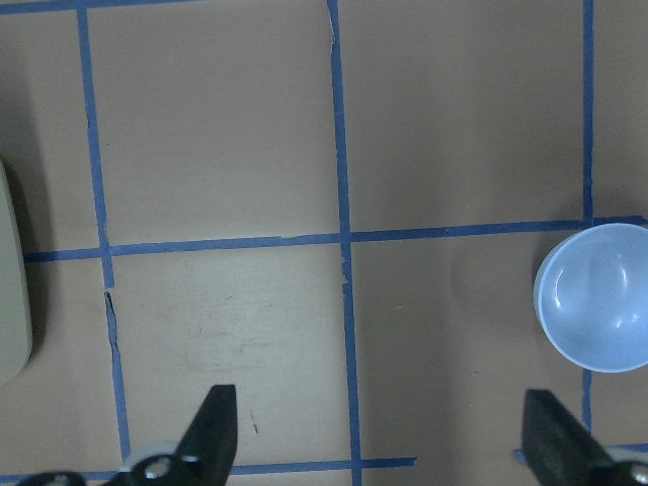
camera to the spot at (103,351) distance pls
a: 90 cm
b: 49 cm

b

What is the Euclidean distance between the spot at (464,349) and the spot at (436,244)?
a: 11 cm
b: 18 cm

a

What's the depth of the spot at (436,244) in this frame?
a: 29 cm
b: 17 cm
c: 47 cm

c

